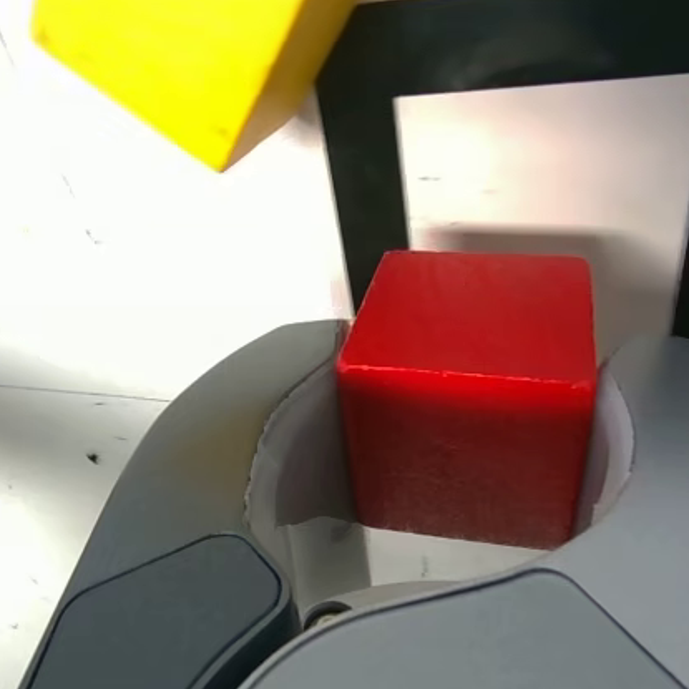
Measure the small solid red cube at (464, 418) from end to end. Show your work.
True size: about 5.4 cm
Opposite edges: (459, 539), (471, 255)
Size in the image = sqrt((471 - 459)^2 + (539 - 255)^2) = 284 px
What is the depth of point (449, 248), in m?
0.16
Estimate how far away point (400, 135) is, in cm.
14.4
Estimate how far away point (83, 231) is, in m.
0.19
